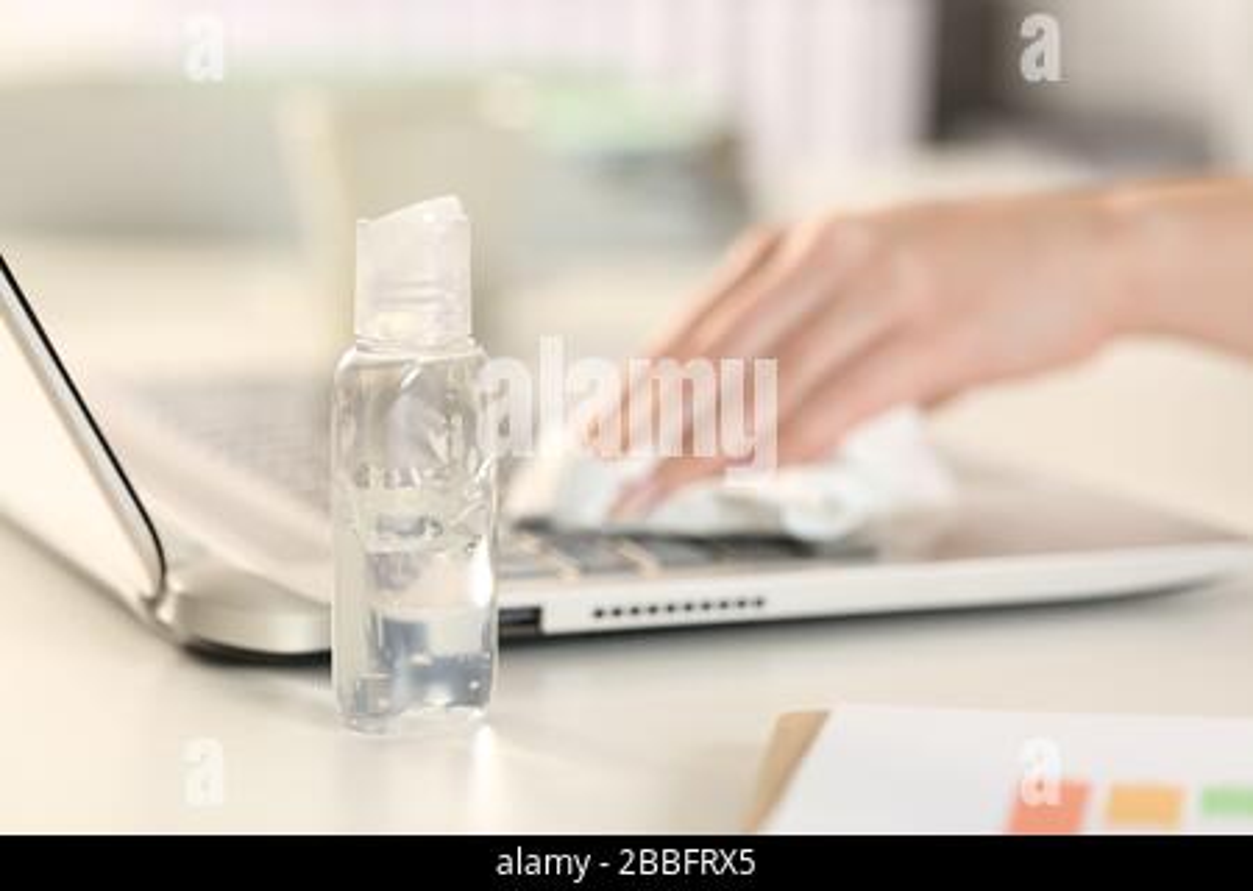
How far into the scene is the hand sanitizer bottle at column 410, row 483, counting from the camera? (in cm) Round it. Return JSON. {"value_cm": 83}
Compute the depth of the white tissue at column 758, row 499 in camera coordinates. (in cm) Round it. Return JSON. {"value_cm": 94}
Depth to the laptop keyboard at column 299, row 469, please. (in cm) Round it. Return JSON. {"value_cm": 101}
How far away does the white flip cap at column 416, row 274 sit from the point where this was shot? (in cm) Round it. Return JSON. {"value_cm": 80}
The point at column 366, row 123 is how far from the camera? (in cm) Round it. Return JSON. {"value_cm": 140}
